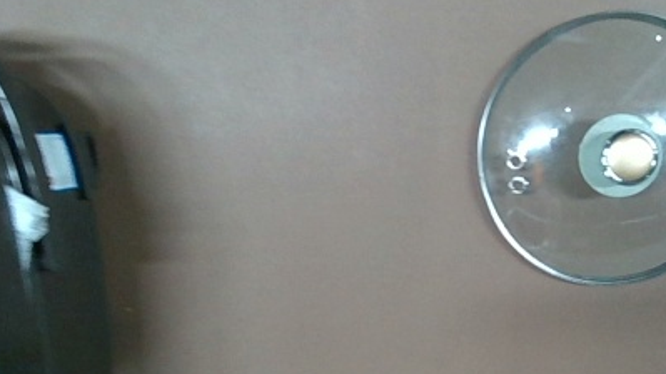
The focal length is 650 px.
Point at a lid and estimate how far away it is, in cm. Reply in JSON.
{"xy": [616, 136], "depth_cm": 52.3}
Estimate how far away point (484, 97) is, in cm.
57.4
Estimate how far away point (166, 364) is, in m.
0.633
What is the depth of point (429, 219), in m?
0.597
